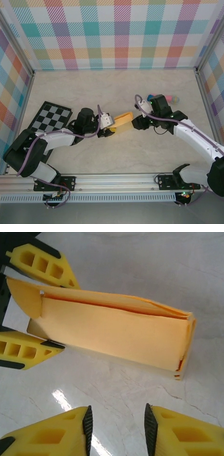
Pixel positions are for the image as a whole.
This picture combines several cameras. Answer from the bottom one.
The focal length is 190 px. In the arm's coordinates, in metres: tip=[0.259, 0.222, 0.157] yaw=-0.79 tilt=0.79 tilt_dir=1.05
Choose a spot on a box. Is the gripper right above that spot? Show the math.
Box: at (117, 331)
Going straight down, the gripper lands at: (150, 408)
Offset right in the image ≈ -0.009 m
Offset up in the image ≈ 0.059 m
Image right, in the arm's axes = (cos(yaw), sin(yaw)) = (cos(-0.79), sin(-0.79)) = (0.704, -0.710)
Image up, in the arm's axes = (-sin(yaw), cos(yaw)) = (0.710, 0.704)
Move = offset right · image right + offset up · image up = -0.009 · (0.704, -0.710) + 0.059 · (0.710, 0.704) = (0.036, 0.048) m
Target = tip + move = (0.259, 0.222) + (0.036, 0.048) = (0.295, 0.270) m
Distance to move = √(0.036² + 0.048²) = 0.060 m
Lined up (within 0.02 m)? 0.060 ≥ 0.02, so no
